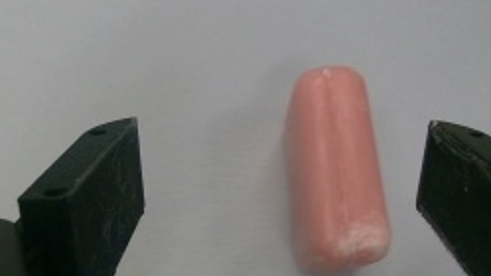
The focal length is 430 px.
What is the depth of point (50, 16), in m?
0.236
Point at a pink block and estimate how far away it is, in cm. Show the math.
Pixel: (334, 166)
Edges: (314, 70), (347, 270)
Apparent span = √((347 − 314)² + (270 − 70)²) = 203 px
True span ≈ 7.7 cm
Depth = focal length × true span ÷ apparent span = 430 × 7.7 ÷ 203 = 16.3 cm
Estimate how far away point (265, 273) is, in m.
0.192
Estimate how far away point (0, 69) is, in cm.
22.4
